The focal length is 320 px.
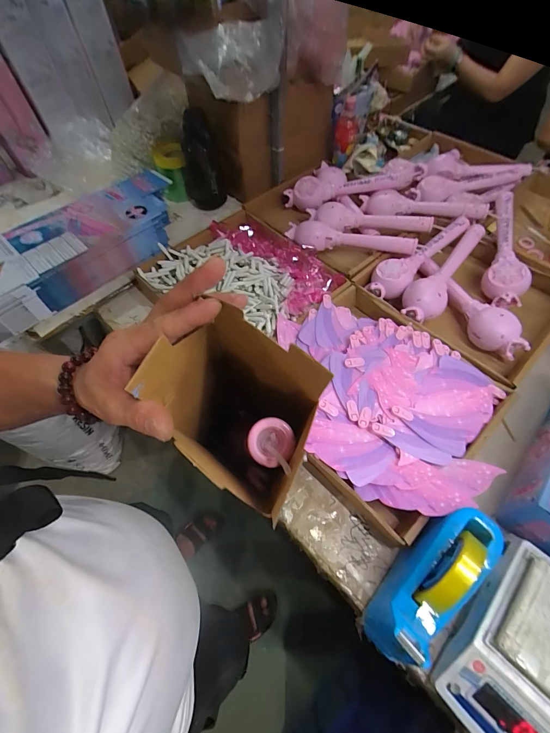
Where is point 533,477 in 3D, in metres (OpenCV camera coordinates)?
(0.394, 0.170, 0.483)

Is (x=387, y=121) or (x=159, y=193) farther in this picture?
(x=387, y=121)

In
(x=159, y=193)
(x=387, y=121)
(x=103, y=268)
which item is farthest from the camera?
(x=387, y=121)

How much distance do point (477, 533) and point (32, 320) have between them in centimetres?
91.4

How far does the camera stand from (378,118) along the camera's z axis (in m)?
1.208

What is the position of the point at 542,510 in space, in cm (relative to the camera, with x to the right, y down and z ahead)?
(35.8, 19.3, 42.5)

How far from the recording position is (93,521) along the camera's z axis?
28.1 centimetres

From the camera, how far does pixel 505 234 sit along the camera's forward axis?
77.5cm

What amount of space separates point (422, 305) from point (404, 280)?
0.075 metres

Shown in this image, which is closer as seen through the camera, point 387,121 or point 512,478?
point 512,478

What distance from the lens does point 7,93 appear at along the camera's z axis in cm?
92.4

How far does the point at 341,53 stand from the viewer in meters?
0.844

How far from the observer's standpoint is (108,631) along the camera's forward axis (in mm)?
223

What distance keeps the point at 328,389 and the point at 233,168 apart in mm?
750

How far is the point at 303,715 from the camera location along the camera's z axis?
907 millimetres

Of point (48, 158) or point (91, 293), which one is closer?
point (91, 293)

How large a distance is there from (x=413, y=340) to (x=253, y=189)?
73.8 cm

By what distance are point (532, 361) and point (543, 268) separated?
0.995 ft

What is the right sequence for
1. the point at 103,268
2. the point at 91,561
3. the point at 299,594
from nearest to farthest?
1. the point at 91,561
2. the point at 103,268
3. the point at 299,594

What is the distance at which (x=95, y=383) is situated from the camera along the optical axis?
21.3 cm

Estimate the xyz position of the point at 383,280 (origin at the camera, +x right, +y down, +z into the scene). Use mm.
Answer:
(244, -194, 711)

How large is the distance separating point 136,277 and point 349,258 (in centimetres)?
55.6

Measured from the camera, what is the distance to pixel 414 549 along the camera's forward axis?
44.2 centimetres
